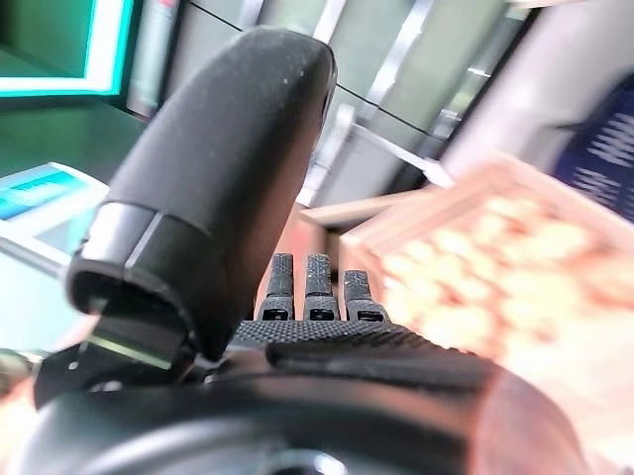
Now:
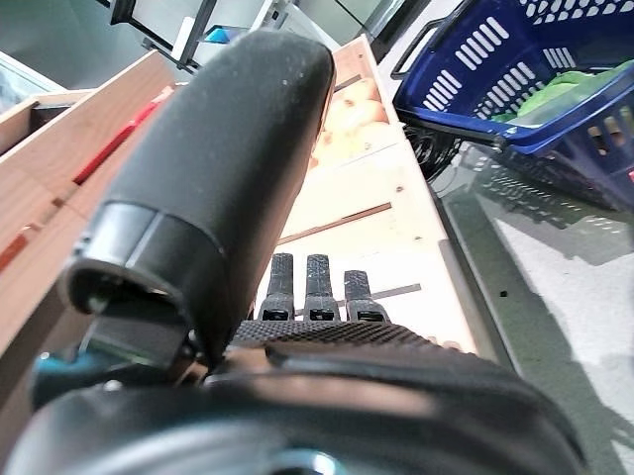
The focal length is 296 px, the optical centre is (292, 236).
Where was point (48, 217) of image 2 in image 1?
hidden
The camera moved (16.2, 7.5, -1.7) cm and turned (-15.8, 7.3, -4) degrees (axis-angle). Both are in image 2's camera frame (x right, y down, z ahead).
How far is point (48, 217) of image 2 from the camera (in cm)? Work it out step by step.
Same point in image 1: hidden, so can't triangulate
Estimated depth ~ 24.6 cm
